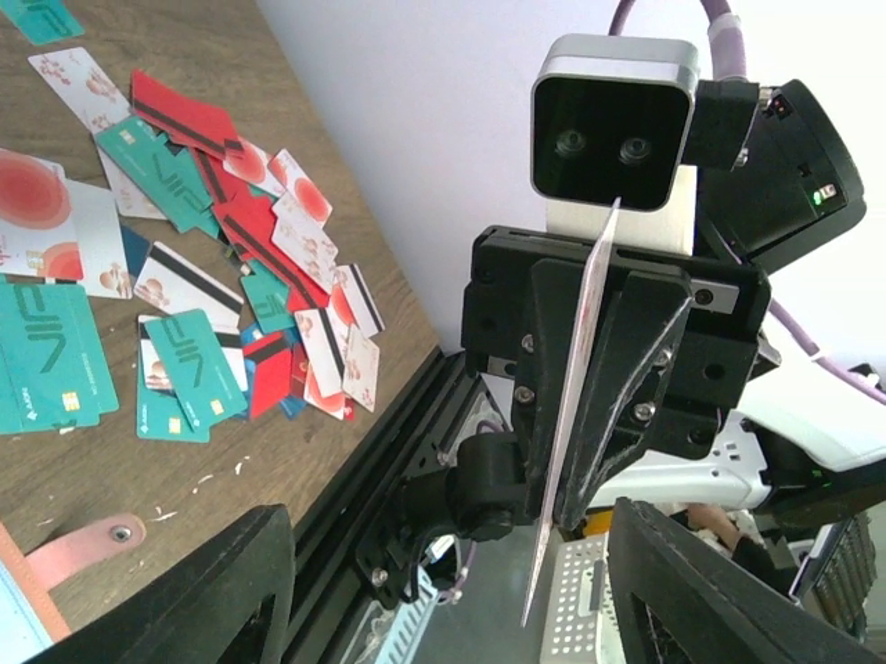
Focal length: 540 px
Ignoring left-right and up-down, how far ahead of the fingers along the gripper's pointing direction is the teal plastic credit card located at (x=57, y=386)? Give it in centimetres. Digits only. 20.3
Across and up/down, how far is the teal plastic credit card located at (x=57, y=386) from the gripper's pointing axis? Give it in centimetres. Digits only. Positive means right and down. (-23.2, 8.8)
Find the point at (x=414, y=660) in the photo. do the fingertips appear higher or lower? higher
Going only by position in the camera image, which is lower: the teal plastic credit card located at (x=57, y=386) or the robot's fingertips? the robot's fingertips
